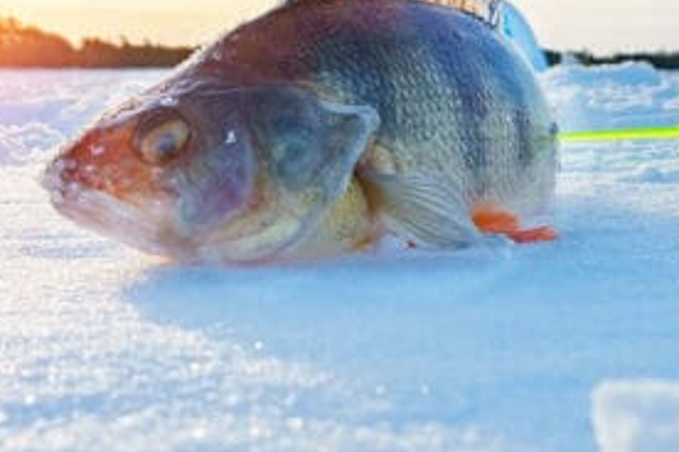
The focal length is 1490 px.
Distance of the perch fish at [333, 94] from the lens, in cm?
44.0 cm

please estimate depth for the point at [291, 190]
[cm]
41.9 cm

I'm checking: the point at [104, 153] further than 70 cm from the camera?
no

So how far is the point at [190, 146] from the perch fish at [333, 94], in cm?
4.8 cm

